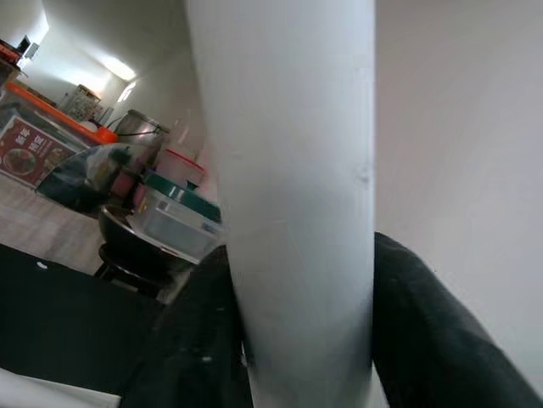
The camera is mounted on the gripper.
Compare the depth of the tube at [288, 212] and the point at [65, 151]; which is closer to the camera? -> tube at [288, 212]
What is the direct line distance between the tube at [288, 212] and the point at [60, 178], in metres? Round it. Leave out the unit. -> 1.32
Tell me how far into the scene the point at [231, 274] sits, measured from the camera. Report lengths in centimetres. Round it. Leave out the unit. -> 7
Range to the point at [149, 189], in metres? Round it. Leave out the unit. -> 1.13
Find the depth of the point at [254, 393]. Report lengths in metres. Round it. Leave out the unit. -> 0.08
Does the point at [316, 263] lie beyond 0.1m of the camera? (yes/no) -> No
